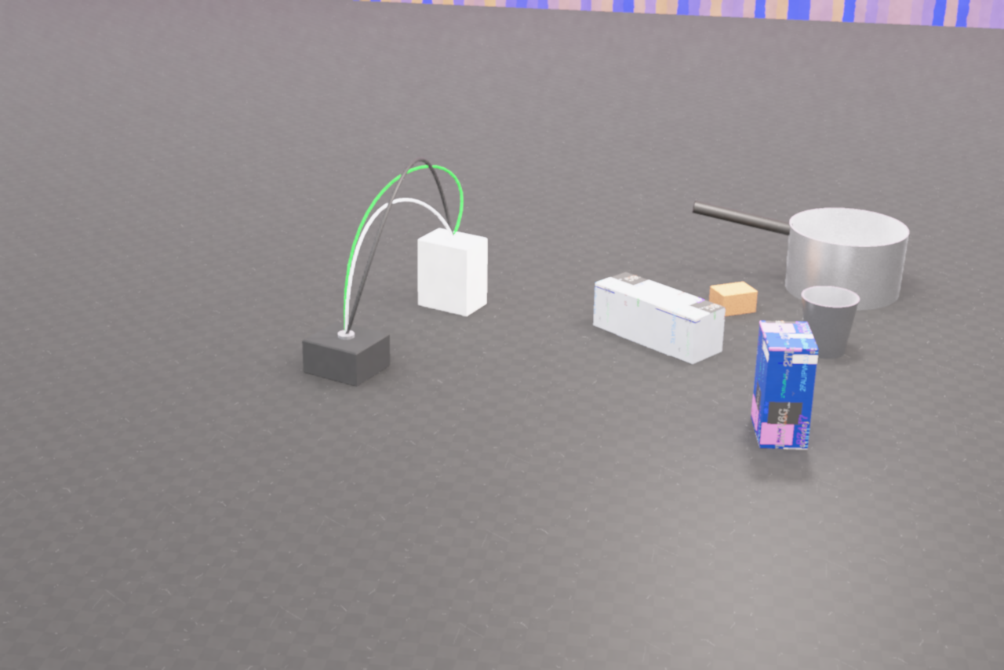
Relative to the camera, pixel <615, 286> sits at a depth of 2.4 meters.
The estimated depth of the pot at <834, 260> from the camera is 2.5 meters.
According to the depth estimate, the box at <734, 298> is 2.5 meters from the camera.
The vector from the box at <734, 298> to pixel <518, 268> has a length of 0.4 meters.
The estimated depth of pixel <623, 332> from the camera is 2.4 meters.
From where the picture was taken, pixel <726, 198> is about 3.1 meters away.
